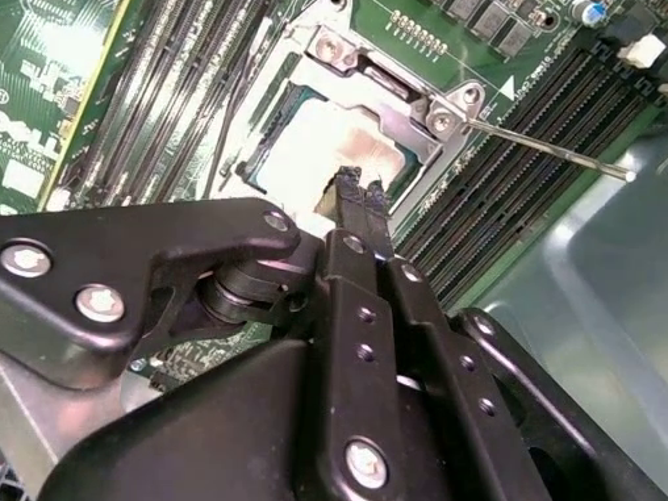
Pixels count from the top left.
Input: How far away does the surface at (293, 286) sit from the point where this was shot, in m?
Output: roughly 0.113 m
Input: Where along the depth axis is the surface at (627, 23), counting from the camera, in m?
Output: roughly 0.155 m
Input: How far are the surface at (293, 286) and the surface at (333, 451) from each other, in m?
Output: roughly 0.054 m
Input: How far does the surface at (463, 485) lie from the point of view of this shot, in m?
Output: roughly 0.074 m
